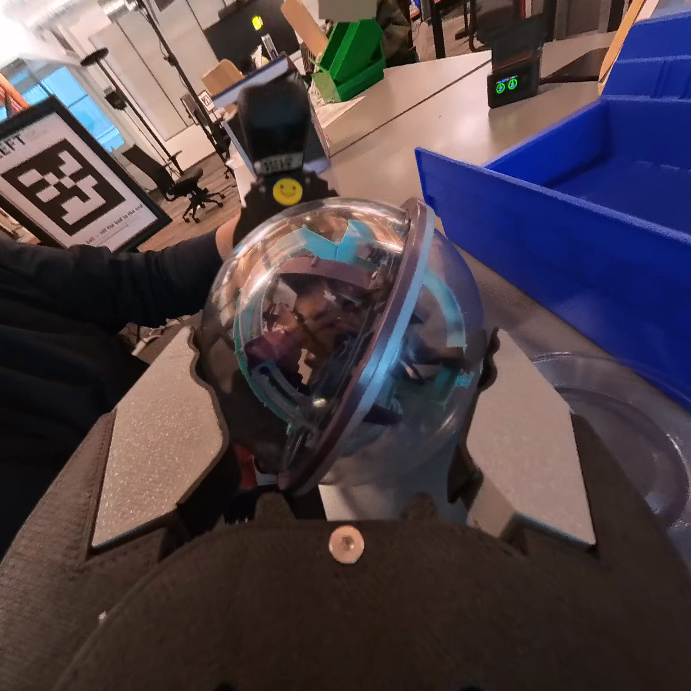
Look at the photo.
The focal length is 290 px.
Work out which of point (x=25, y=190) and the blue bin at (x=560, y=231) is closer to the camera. blue bin at (x=560, y=231)
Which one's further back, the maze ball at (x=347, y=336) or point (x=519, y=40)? point (x=519, y=40)
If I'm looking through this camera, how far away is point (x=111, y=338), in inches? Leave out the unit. 15.1
